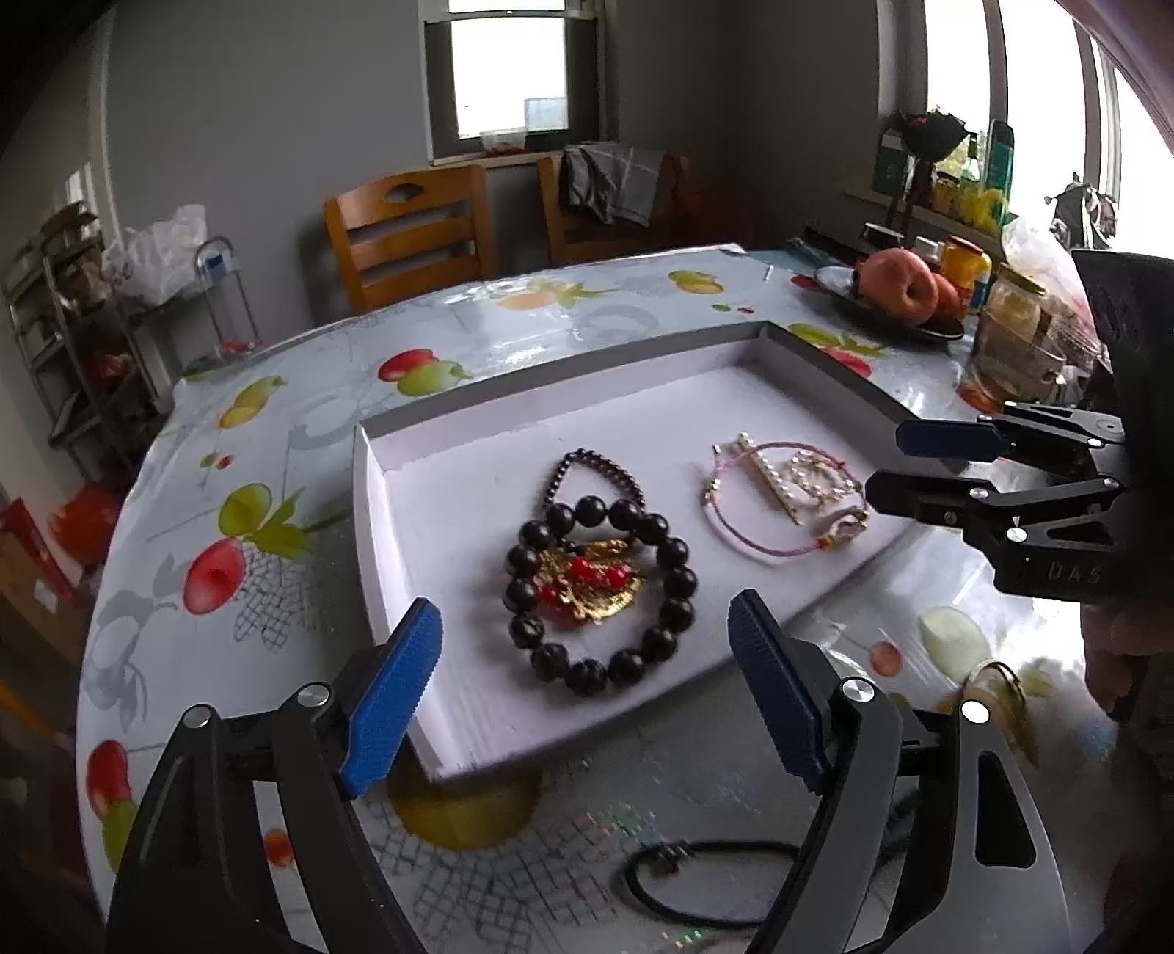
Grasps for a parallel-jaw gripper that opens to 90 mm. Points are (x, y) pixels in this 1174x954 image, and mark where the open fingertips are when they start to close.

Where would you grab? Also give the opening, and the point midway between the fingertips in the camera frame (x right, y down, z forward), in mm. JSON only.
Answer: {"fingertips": [[557, 812], [563, 711]], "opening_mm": 37, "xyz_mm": [-9, 91, 129]}

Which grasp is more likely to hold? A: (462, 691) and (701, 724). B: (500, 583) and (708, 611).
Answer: B

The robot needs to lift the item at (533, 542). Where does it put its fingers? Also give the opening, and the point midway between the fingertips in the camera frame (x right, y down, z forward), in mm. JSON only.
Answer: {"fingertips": [[497, 596], [710, 595]], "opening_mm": 90, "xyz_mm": [7, 46, 183]}

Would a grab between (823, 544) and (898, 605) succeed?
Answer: Yes

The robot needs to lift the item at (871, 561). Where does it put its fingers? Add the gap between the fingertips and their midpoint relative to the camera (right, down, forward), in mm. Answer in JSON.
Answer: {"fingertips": [[842, 558], [879, 592]], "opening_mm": 25, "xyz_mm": [127, 42, 180]}

